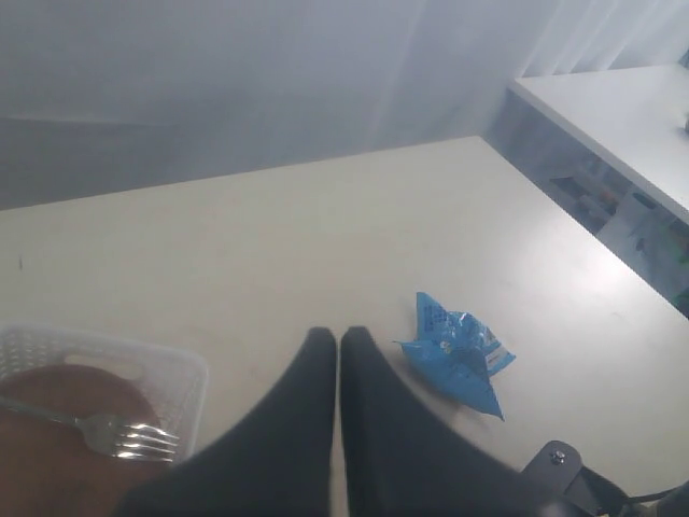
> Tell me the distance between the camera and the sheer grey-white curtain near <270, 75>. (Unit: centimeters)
92.5
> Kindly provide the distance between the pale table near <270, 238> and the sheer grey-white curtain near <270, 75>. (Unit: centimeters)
40.7
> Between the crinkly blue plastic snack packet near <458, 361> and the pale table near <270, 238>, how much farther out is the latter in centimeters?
11.5
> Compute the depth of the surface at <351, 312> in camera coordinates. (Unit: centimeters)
59.4
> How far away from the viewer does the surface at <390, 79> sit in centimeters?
111.3
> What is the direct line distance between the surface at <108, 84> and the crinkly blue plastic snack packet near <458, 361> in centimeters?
61.7
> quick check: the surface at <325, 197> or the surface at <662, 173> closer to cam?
surface at <325, 197>
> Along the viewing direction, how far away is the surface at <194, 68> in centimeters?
82.9
